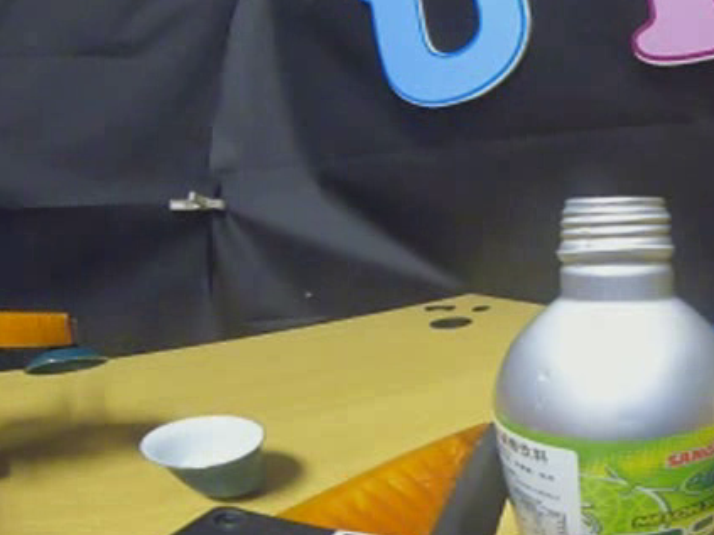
<question>Camera-to-spot at (x=245, y=56) range?
a. 81.1 centimetres
b. 54.6 centimetres</question>
<answer>a. 81.1 centimetres</answer>
<question>What's the length of the vector from the spot at (x=306, y=399) to the spot at (x=564, y=480)?
a. 75.0 centimetres
b. 40.2 centimetres
c. 11.6 centimetres
d. 21.6 centimetres</question>
<answer>b. 40.2 centimetres</answer>
<question>Looking at this photo, what's the depth of the spot at (x=564, y=480)?
a. 10.2 centimetres
b. 2.6 centimetres
c. 5.1 centimetres</question>
<answer>a. 10.2 centimetres</answer>
<question>18 centimetres — is the spot at (x=660, y=309) closer than that to the camera?
a. Yes
b. No</question>
<answer>a. Yes</answer>
<question>Depth estimate for the spot at (x=336, y=512), please.
a. 7.4 centimetres
b. 10.5 centimetres</question>
<answer>b. 10.5 centimetres</answer>
